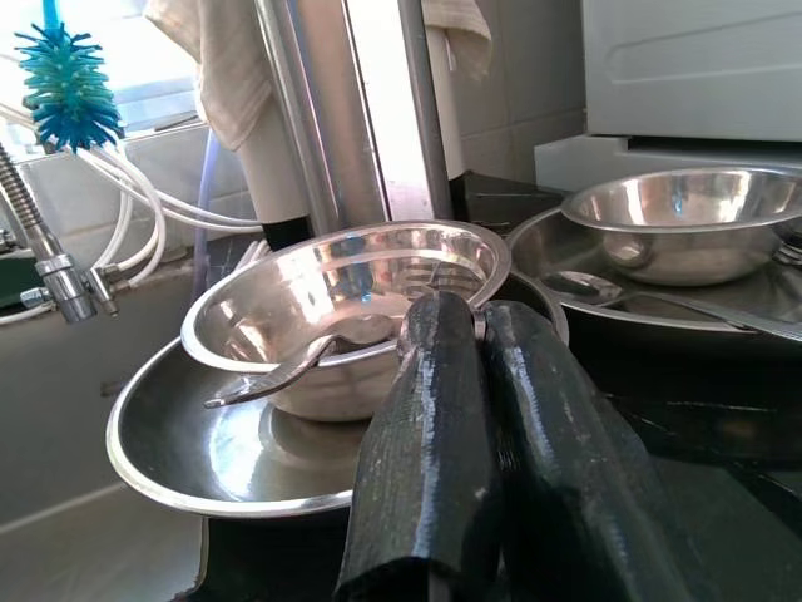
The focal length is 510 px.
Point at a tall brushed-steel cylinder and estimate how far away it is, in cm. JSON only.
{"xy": [348, 59], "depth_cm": 32.0}
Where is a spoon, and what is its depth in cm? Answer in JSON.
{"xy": [583, 287], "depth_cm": 27.2}
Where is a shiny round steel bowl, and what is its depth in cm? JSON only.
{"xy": [672, 206], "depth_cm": 29.5}
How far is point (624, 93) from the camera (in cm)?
46.6
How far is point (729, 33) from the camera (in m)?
0.368
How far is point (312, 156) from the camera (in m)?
0.345
